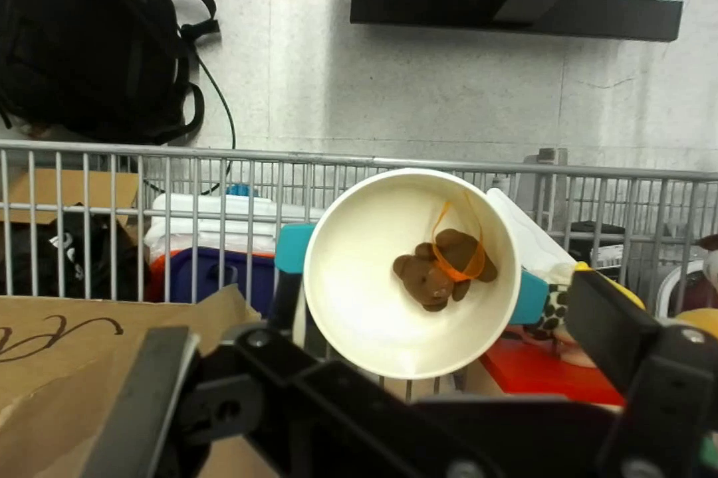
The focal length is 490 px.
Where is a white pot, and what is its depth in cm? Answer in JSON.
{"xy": [355, 272], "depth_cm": 31.6}
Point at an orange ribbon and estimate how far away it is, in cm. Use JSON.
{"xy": [458, 273], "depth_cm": 30.8}
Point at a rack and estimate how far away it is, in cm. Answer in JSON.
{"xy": [352, 160], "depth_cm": 32.9}
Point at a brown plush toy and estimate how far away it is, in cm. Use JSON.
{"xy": [432, 275], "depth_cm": 30.7}
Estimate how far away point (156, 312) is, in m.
0.327
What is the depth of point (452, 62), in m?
1.008
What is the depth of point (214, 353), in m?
0.117
